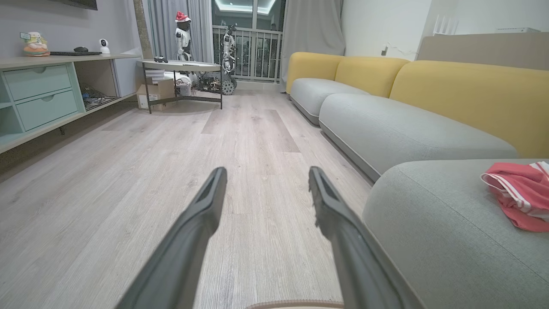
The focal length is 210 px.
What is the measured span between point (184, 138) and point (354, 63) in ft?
6.93

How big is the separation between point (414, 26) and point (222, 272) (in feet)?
8.60

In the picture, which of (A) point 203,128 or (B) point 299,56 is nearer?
(A) point 203,128

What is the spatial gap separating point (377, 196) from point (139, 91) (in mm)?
2299

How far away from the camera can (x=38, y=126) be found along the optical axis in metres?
1.07

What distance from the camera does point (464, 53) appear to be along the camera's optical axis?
1.51 meters

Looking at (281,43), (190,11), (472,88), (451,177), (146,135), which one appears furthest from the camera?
(281,43)

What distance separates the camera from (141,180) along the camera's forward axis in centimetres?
103.3

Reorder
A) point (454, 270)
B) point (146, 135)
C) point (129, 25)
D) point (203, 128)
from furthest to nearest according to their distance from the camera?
point (129, 25) → point (203, 128) → point (146, 135) → point (454, 270)

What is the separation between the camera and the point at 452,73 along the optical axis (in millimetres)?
1311

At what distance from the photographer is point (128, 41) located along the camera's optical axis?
2475 millimetres

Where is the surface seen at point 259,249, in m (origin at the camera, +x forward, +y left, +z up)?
(0.720, 0.047, -0.351)

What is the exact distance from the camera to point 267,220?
2.775 feet

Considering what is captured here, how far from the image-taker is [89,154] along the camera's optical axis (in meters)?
1.23

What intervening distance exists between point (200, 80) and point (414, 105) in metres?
2.98

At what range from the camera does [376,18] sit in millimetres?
2637

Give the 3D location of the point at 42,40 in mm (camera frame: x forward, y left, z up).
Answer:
(1259, 1492, 691)

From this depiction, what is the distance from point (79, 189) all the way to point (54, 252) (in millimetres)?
382

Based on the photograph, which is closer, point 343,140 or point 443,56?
point 343,140

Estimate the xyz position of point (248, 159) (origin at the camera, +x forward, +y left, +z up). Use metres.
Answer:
(1.325, 0.151, -0.075)

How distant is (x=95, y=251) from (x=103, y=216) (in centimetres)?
17.4

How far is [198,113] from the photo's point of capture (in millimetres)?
2167

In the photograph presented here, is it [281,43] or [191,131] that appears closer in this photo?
[191,131]
